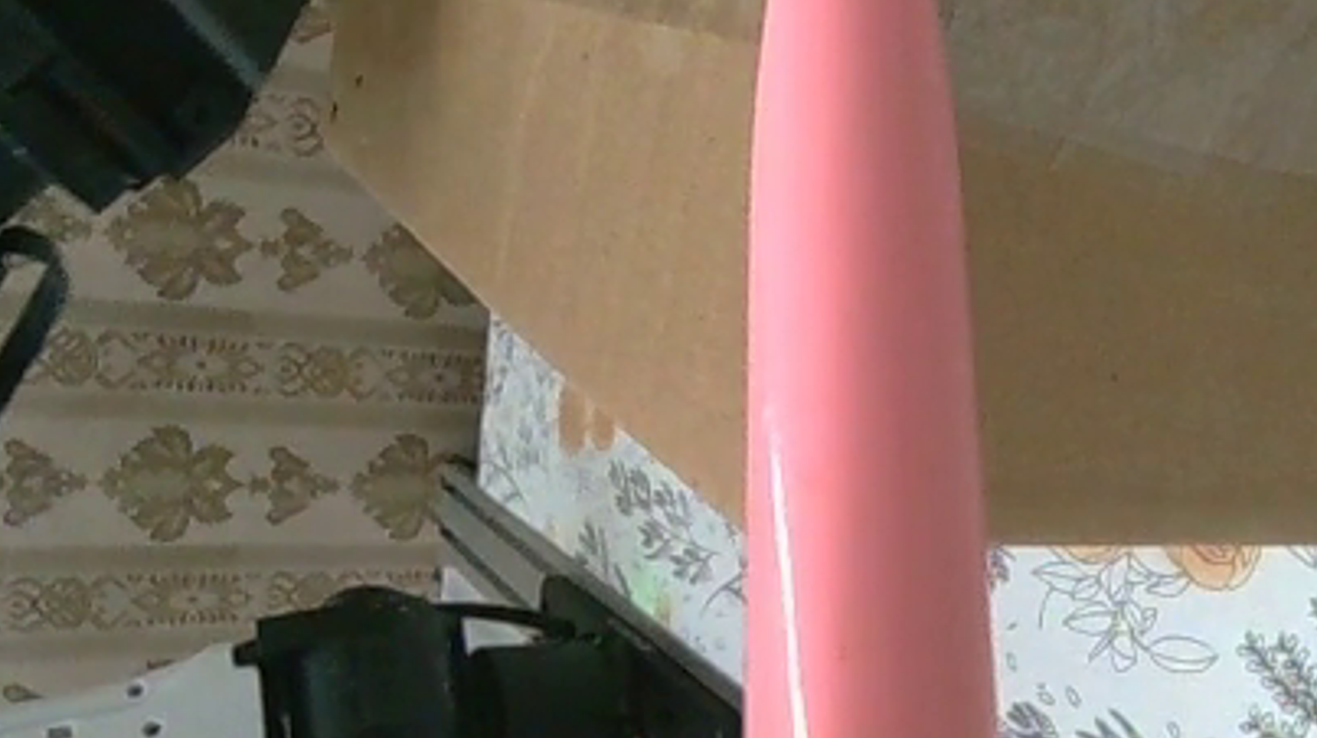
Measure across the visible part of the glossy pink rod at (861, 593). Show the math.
Actual span ≈ 1.1 cm
Edge pixels: (751, 595), (986, 591)
Apparent span = √((986 − 751)² + (595 − 591)²) = 235 px
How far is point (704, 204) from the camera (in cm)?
13.7
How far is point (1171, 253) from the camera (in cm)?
13.8
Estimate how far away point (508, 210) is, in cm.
19.1
